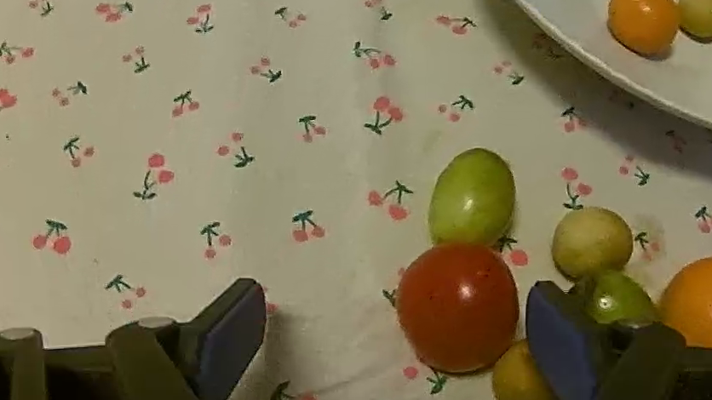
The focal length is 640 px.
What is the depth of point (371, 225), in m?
0.208
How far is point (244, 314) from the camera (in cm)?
13.7
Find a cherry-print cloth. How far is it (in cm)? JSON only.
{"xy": [61, 91], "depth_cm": 22.0}
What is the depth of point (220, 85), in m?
0.234
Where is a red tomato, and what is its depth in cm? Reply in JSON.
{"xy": [458, 294], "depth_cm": 16.5}
